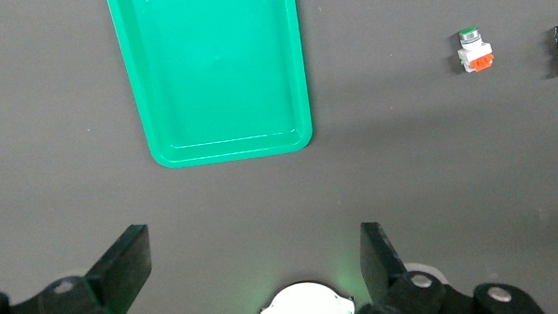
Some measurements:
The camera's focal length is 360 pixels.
Prompt: How far away is the green tray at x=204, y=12 from the hand's fingertips in cm? Reply in plain English.
Response: roughly 44.2 centimetres

